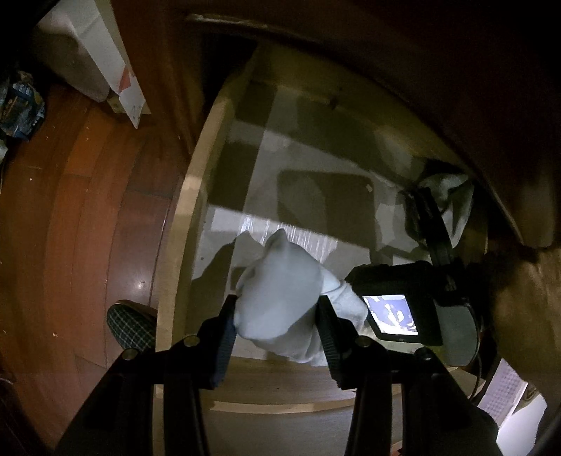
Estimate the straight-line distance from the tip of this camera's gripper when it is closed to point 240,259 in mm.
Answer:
58

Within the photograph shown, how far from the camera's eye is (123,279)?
372 mm

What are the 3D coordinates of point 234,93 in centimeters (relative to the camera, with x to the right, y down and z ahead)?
(-2.8, -9.8, 11.6)

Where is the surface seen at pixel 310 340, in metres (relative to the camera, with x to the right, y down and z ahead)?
(0.018, 0.054, 0.108)

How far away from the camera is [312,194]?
192 millimetres

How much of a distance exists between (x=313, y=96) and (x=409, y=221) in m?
0.181

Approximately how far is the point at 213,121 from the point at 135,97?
0.112m

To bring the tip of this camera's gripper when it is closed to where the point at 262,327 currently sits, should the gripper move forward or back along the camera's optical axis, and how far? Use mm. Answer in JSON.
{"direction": "back", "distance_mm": 28}

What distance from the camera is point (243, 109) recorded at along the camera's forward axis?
0.558 ft

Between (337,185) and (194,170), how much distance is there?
0.140 metres

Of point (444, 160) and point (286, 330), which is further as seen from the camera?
point (444, 160)

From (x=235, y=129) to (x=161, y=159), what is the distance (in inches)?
12.60

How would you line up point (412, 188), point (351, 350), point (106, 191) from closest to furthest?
point (351, 350), point (412, 188), point (106, 191)

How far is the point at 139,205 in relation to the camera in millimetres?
382

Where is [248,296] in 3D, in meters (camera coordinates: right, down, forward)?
(-0.015, 0.028, 0.107)

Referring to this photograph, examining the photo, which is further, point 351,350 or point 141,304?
point 141,304

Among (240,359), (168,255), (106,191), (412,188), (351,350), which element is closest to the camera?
(351,350)

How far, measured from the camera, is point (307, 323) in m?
0.108

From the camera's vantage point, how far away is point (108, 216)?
1.183ft

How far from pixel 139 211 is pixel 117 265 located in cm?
12.7

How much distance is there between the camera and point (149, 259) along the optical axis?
1.281 ft

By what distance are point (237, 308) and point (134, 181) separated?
42.9 centimetres

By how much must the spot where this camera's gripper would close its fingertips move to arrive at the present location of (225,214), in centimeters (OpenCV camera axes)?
(-4.2, -5.7, 4.1)

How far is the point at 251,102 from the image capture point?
0.564 ft

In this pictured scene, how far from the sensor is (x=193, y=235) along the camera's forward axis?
0.410 feet

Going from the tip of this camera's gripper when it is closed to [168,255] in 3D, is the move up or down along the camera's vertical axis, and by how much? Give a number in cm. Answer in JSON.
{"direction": "up", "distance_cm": 2.8}
